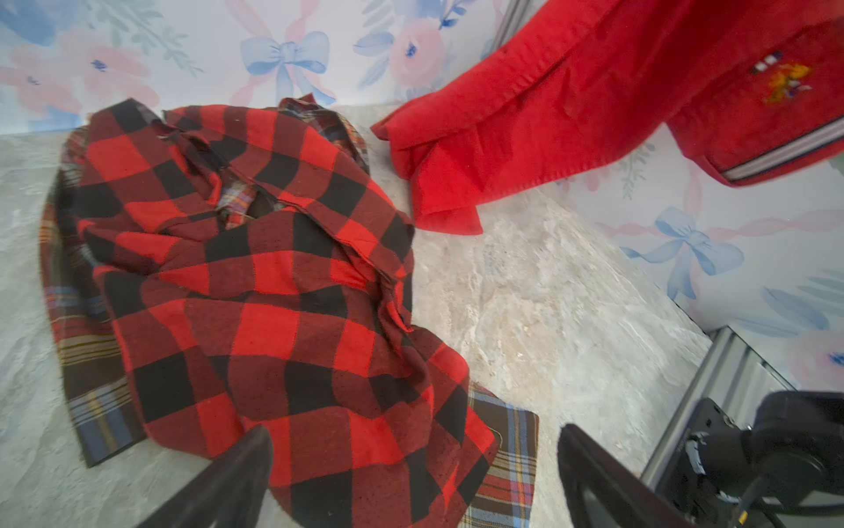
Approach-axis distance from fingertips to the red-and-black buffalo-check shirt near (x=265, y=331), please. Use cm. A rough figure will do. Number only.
11

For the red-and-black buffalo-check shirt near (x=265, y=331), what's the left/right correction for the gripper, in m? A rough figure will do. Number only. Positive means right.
-0.11

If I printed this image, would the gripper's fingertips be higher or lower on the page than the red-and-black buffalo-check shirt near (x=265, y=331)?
lower

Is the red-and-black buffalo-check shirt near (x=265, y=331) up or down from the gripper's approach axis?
down

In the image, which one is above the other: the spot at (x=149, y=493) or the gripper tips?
the gripper tips

